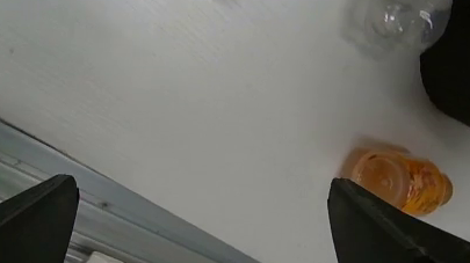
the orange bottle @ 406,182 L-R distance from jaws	17.4 centimeters right
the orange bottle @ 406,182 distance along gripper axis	14.3 centimeters
